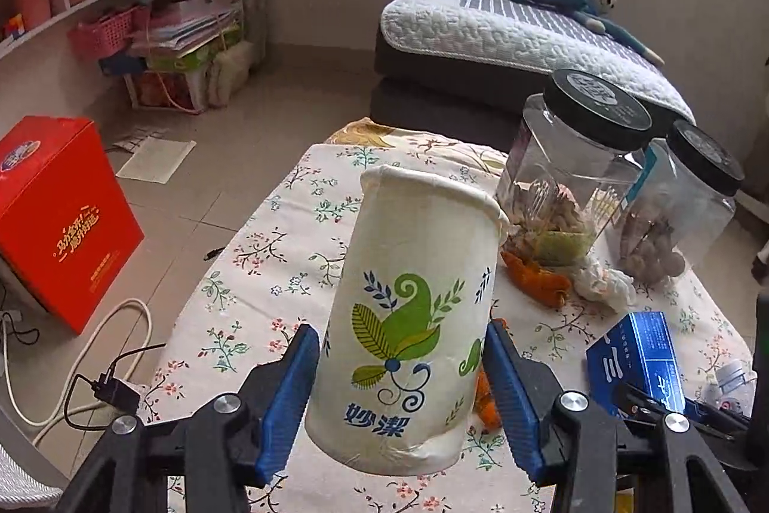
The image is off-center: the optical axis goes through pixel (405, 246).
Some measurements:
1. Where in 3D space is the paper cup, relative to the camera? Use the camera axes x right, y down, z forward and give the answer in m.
[-0.002, 0.038, 0.086]
